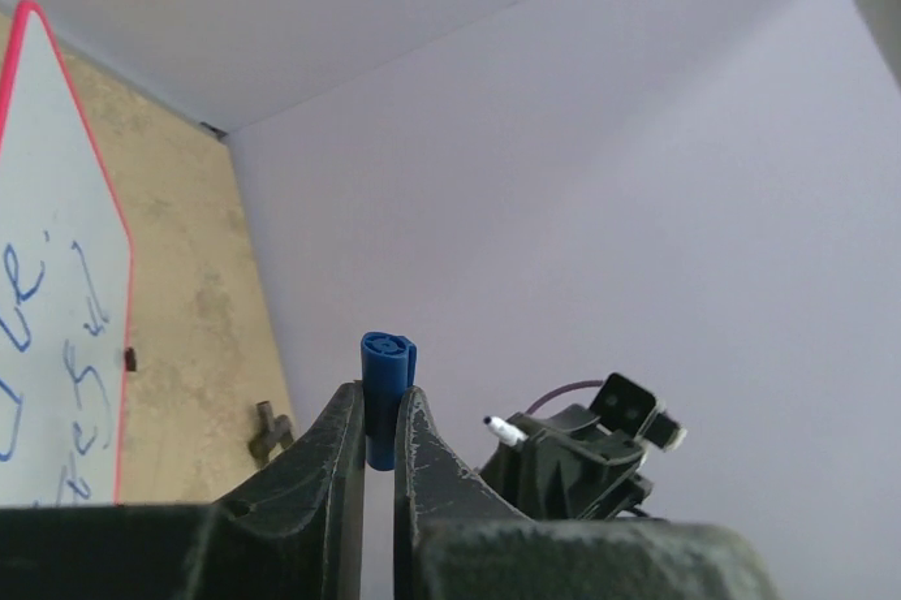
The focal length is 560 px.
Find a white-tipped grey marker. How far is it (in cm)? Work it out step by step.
Position in the image: (509, 435)
Edge pixels: (484, 418), (520, 442)
Size in the image = sqrt((520 - 484)**2 + (442 - 418)**2) = 43 px
True size ~ 2.3 cm
Distance from the camera = focal length * true size / size in the image = 560 * 2.3 / 43 = 30.0 cm
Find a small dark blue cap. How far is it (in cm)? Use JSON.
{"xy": [387, 350], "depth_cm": 13.3}
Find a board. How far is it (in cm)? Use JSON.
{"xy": [20, 419], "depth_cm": 30.6}
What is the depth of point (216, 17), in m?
0.707
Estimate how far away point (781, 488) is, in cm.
69.6
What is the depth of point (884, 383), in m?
0.672
